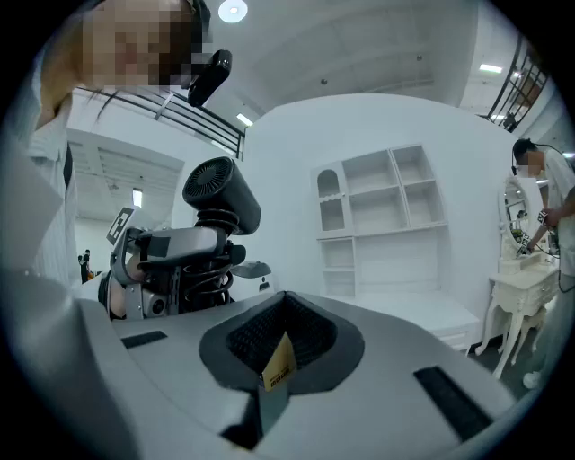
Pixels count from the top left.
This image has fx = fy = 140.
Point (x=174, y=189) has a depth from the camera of 155.4 centimeters.
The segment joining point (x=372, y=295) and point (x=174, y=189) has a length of 263.2 centimeters.
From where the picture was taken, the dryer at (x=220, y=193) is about 12.6 centimeters away.
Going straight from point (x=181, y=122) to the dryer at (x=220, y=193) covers 268.7 centimeters.
